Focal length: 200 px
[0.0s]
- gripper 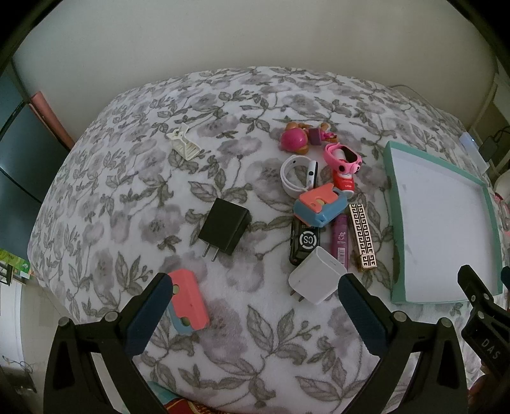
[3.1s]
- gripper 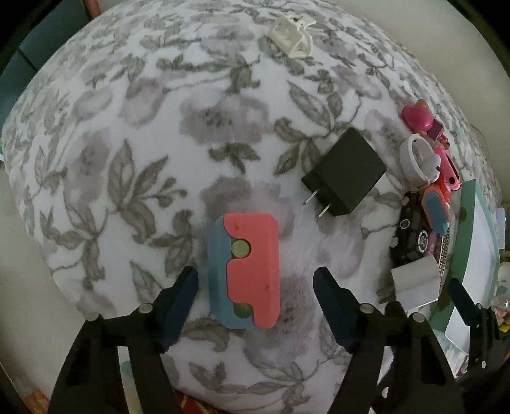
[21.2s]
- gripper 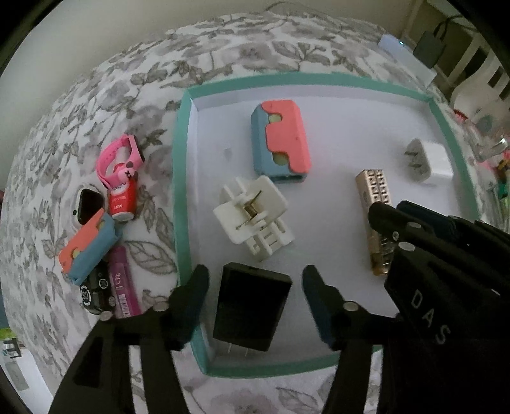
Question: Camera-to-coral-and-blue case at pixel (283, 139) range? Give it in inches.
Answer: It's roughly 5.3 inches from the lens.

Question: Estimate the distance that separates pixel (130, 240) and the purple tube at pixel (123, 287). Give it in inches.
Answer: Straight line: 1.7 inches.

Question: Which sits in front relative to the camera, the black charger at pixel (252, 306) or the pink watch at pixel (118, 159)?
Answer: The black charger, by the look of it.

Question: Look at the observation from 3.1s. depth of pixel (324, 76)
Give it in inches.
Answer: The camera is 6.1 inches from pixel (324, 76).

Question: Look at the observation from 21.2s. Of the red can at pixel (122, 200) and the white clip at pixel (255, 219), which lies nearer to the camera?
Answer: The white clip is nearer.

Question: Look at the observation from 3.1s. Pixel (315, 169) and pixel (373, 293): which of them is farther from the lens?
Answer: I think pixel (373, 293).

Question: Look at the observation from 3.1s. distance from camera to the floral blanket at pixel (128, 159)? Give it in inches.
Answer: Looks like 5.0 inches.

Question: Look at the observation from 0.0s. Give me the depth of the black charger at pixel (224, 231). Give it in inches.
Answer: It's about 8.2 inches away.

